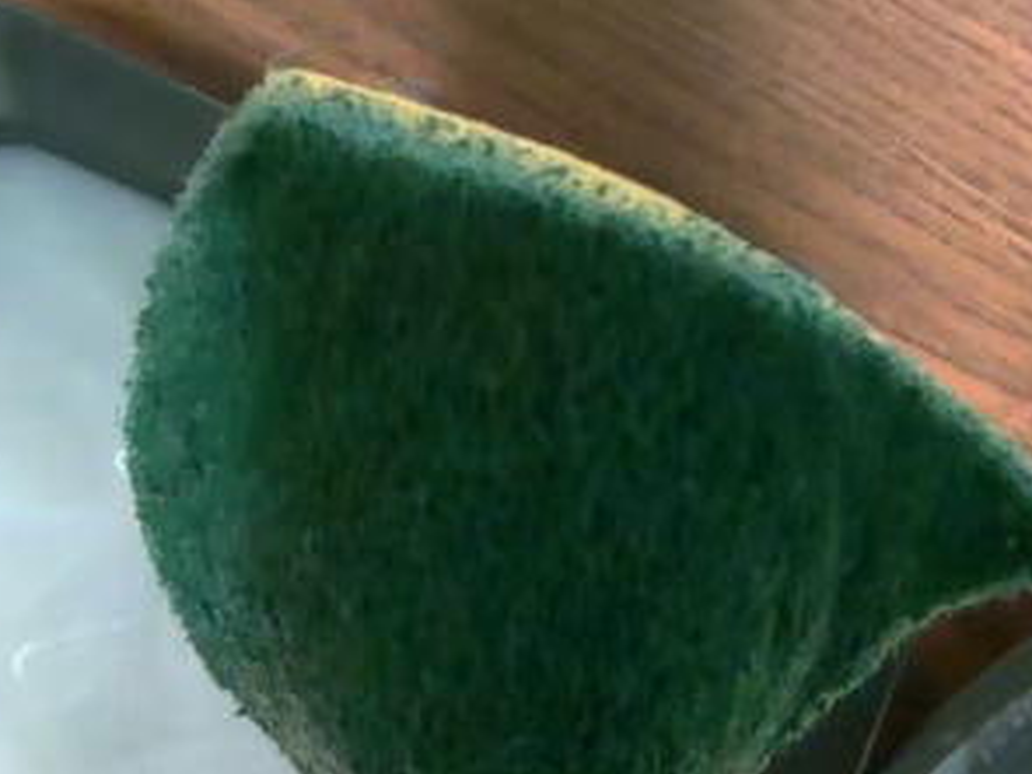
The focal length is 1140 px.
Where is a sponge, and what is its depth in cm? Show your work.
Location: (540, 576)
Edges: (214, 139), (765, 764)
Span in pixels = sqrt((765 - 214)^2 + (764 - 139)^2) = 833 px
True span ≈ 5.9 cm
Distance = focal length * true span / span in pixels = 1140 * 5.9 / 833 = 8.1 cm
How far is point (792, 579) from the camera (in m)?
0.079
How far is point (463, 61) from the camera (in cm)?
21.5
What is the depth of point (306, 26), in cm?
20.9
